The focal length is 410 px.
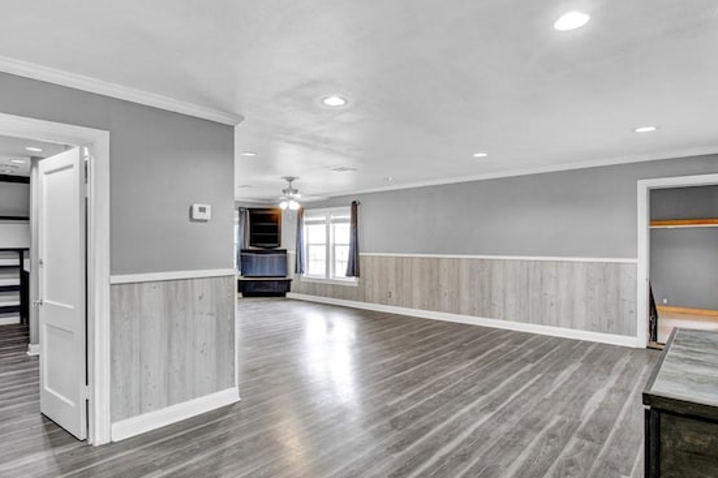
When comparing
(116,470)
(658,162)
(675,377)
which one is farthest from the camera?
(658,162)

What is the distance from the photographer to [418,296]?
7.86 m

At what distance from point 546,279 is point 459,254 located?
5.03 feet

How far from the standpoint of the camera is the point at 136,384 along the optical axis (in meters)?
2.96

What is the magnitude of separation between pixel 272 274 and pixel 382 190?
12.5 ft

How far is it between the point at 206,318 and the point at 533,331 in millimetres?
4951

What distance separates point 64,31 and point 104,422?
2449 millimetres

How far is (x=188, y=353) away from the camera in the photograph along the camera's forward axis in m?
3.26

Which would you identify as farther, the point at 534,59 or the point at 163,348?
the point at 163,348

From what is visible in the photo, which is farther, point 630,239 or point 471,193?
point 471,193

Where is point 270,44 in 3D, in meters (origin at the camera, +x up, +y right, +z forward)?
(1.09, -0.50, 2.36)

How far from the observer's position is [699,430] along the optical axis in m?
1.19

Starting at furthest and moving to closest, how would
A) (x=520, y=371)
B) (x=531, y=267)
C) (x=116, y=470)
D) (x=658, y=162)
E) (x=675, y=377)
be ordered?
1. (x=531, y=267)
2. (x=658, y=162)
3. (x=520, y=371)
4. (x=116, y=470)
5. (x=675, y=377)

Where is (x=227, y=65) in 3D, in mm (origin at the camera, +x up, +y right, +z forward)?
(1085, -829, 2621)

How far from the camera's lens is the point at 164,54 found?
244 centimetres

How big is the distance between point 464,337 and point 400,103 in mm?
3817

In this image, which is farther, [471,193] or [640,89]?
[471,193]

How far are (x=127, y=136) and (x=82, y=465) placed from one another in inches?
87.2

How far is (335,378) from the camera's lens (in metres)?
4.16

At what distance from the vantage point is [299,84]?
295 centimetres

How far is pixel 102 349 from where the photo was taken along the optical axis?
281 centimetres

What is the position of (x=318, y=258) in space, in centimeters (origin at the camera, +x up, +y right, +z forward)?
(-50, -100, 1012)

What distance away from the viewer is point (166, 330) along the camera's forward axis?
3137 millimetres
